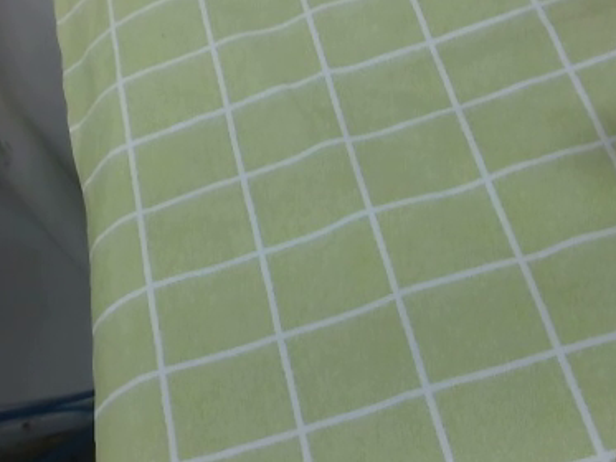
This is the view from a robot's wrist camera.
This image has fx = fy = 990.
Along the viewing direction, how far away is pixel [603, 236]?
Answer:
It's 0.372m away.
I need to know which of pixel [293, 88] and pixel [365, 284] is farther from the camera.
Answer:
It would be pixel [293, 88].
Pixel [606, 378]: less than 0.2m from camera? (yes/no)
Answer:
No.
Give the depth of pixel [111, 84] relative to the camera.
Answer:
Close to 0.482m.
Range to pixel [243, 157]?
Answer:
Roughly 0.433m from the viewpoint.
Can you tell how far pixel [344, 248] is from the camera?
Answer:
Maybe 0.396m.
